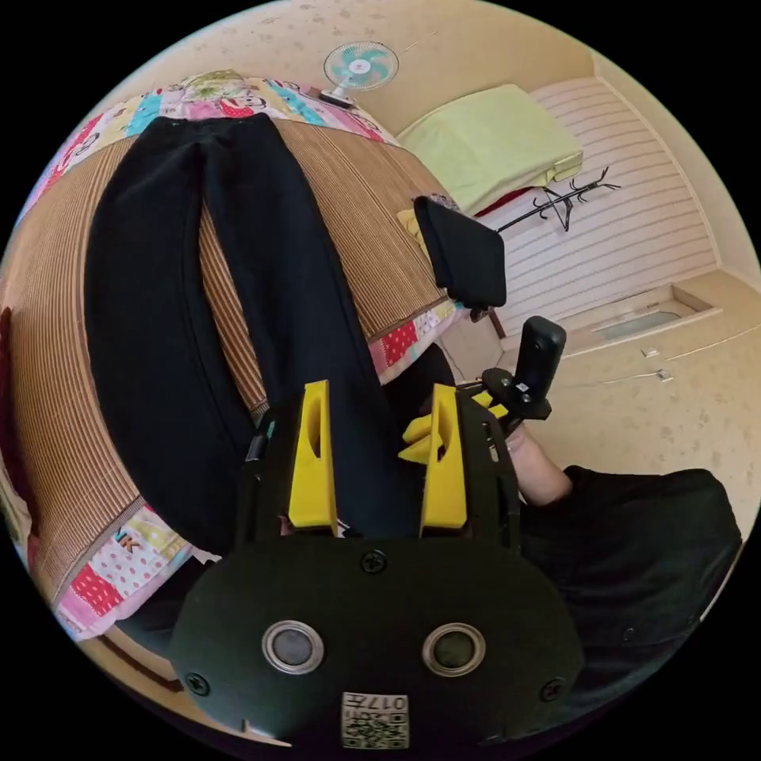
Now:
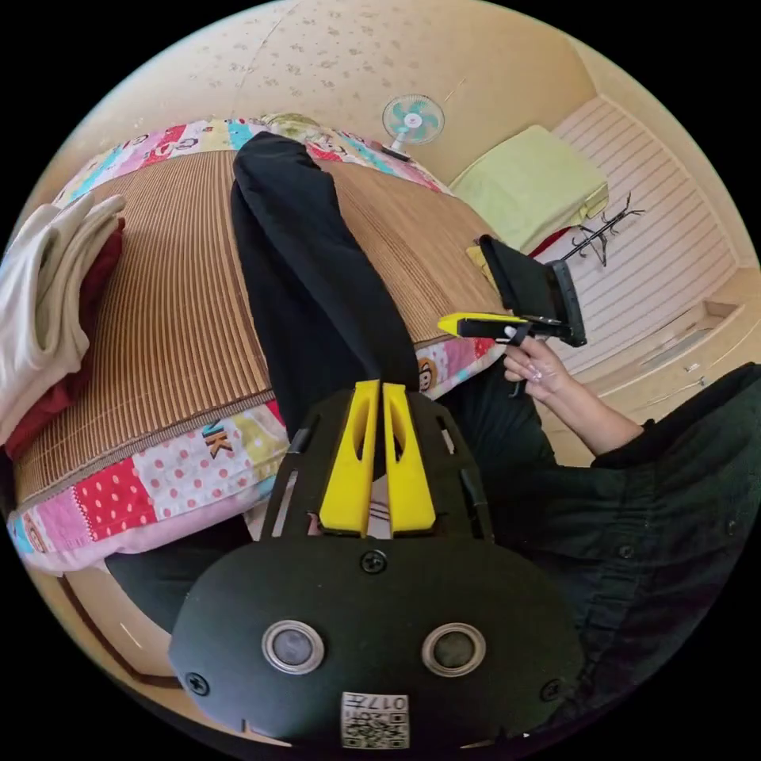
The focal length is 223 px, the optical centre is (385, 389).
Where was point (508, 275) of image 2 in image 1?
[444, 247]
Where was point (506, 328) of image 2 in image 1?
moved
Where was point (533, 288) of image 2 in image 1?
[473, 263]
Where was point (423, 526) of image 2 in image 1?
on the gripper
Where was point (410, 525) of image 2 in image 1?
on the gripper
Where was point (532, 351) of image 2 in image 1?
moved
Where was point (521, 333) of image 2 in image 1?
moved
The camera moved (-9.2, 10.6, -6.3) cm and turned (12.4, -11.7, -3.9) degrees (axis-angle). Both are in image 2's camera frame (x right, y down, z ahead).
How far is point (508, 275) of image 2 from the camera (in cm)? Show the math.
Same point in image 1: (444, 247)
Lens distortion: too large to triangulate
Depth ≈ 55.6 cm
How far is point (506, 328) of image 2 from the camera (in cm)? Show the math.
Same point in image 1: it moved, so can't triangulate
Depth ≈ 25.2 cm
